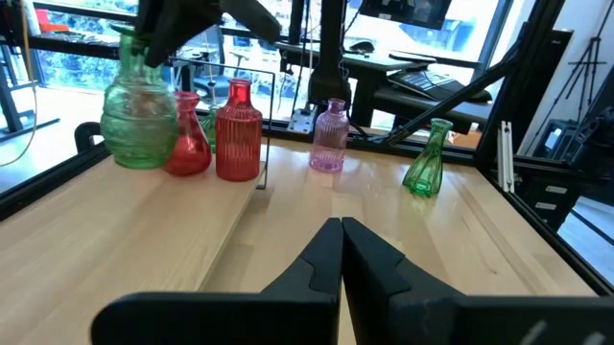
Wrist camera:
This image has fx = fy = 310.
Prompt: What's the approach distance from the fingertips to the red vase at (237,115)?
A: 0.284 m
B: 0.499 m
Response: A

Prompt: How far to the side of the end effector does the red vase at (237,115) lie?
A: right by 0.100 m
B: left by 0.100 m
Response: B

